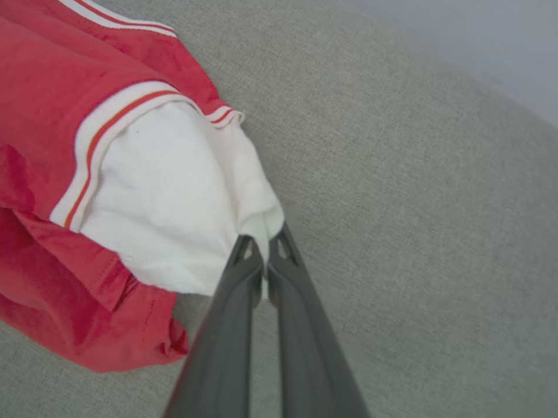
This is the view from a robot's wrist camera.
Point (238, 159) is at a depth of 122 millimeters.
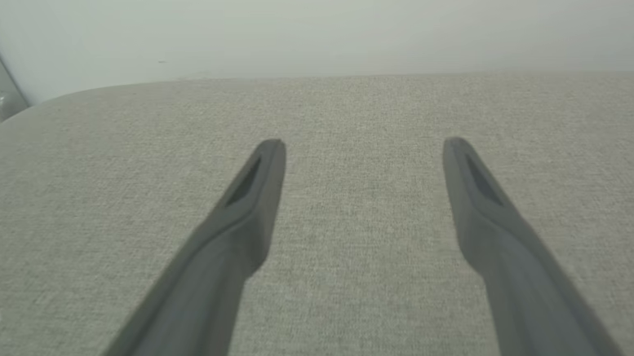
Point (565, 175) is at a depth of 218 millimeters.
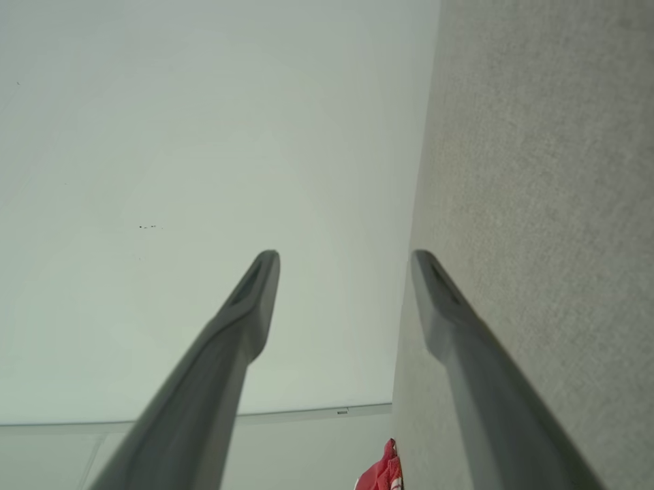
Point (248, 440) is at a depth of 1077 millimeters.
